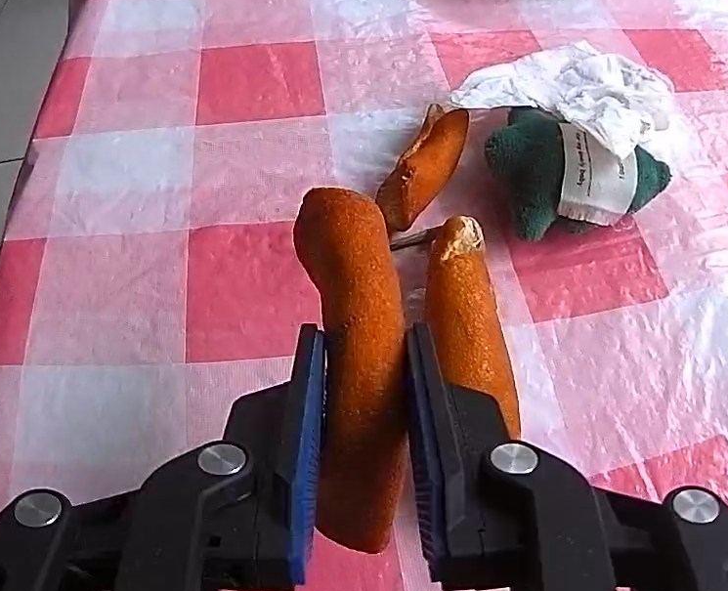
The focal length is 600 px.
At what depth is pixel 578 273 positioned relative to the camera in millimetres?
202

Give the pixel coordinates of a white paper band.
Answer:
[595,179]

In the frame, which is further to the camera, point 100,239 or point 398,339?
point 100,239

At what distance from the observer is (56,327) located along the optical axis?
0.182m

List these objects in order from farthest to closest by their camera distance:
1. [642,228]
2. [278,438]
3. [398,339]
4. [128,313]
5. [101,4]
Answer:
[101,4] → [642,228] → [128,313] → [398,339] → [278,438]

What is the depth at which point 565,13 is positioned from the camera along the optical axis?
0.287 m

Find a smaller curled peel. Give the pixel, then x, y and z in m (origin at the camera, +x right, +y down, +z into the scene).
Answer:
(425,163), at (0.022, -0.046, 0.207)

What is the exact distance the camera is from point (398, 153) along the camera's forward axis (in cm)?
23.0

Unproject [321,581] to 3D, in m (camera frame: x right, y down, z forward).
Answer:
(-0.011, 0.077, 0.148)

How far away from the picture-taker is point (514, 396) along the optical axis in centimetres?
16.2

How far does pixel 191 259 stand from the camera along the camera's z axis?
0.659 feet

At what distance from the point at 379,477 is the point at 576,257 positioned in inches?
5.17

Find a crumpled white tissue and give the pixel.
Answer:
(577, 95)

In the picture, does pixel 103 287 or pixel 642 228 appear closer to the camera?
pixel 103 287

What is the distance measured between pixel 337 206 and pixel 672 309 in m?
0.134

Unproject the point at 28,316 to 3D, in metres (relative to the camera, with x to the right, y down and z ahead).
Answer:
(-0.113, 0.011, 0.183)

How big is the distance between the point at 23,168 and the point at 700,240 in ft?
0.900

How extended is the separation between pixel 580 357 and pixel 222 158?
150 millimetres

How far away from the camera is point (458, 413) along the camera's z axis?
9.4 cm

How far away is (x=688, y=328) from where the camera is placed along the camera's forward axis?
19.0 centimetres
